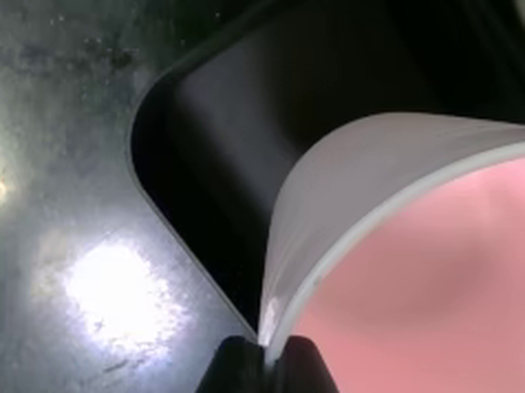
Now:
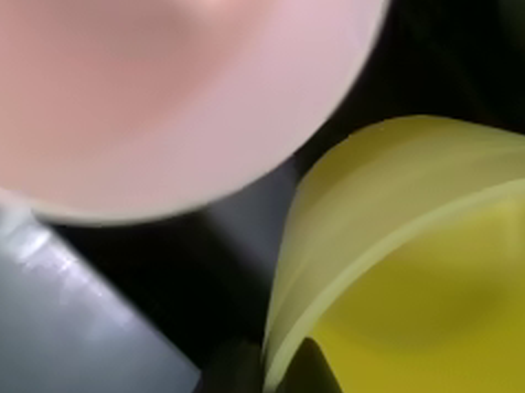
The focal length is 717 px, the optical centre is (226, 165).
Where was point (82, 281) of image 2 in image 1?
out of view
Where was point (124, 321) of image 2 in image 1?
out of view
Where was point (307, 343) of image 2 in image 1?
on the gripper
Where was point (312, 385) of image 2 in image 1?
on the gripper
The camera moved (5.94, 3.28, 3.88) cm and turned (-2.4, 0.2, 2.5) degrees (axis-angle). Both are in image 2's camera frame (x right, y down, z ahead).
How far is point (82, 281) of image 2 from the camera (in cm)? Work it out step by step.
Match in image 1: out of view, so can't triangulate
Depth ≈ 19.7 cm
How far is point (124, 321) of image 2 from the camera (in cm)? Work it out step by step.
Match in image 1: out of view, so can't triangulate
Depth ≈ 20.2 cm
